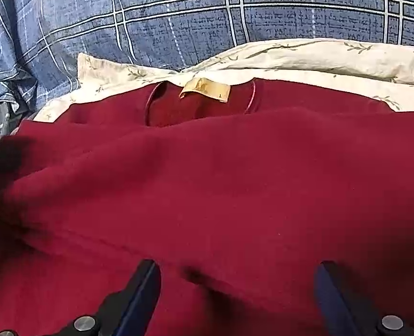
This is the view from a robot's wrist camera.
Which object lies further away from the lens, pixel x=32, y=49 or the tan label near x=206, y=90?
pixel x=32, y=49

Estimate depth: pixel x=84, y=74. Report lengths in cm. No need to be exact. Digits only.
37

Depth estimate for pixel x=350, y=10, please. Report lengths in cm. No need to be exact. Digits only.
22

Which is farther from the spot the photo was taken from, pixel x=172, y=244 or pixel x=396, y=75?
pixel x=396, y=75

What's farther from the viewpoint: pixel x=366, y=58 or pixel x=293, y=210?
pixel x=366, y=58

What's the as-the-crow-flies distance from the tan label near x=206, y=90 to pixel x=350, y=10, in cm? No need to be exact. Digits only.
16

